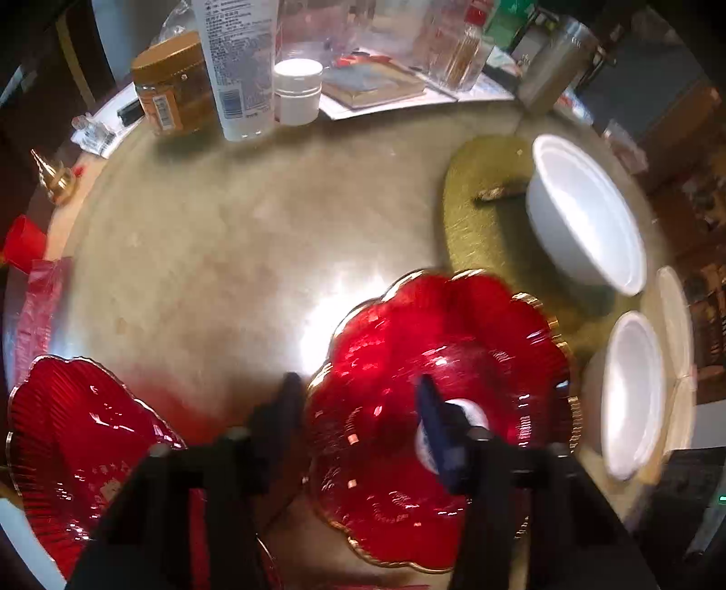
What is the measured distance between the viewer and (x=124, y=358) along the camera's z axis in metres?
0.141

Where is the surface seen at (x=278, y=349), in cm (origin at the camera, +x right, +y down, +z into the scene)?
(-5.0, 2.6, 16.5)

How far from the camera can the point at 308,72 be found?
14.5 cm

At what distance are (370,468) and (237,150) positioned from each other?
0.837 feet

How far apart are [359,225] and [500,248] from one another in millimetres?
108

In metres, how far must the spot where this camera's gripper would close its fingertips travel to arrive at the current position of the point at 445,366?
0.049

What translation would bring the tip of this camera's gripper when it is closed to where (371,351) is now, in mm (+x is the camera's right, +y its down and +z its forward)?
(6, -14, 3)

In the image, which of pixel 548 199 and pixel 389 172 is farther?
pixel 389 172

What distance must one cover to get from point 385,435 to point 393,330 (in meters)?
0.055

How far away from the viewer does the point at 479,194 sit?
0.193 meters

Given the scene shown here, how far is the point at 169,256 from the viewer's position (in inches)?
6.53

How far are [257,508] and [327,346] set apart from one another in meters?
0.117

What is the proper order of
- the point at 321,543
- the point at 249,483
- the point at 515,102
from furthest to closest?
the point at 515,102, the point at 321,543, the point at 249,483

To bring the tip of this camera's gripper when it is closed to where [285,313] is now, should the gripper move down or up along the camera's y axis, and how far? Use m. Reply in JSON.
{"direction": "up", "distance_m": 0.031}

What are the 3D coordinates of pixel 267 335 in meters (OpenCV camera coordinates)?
(-0.057, 0.017, 0.166)

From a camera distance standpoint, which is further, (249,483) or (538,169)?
(538,169)

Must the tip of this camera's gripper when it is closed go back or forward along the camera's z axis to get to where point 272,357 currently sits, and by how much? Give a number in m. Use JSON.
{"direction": "forward", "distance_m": 0.032}

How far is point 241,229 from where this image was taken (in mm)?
181

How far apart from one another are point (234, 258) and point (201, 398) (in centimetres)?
9.5

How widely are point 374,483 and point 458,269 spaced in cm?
14.0

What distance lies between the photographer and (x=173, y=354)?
0.493ft

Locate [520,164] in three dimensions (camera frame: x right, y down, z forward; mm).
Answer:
(163, -146, 224)

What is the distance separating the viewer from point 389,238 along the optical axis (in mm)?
199

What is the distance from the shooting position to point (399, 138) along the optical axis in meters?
0.231

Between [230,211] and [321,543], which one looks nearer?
[321,543]

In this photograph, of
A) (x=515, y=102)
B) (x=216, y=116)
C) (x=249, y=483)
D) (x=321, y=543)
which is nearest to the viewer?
(x=249, y=483)

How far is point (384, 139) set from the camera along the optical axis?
0.746ft
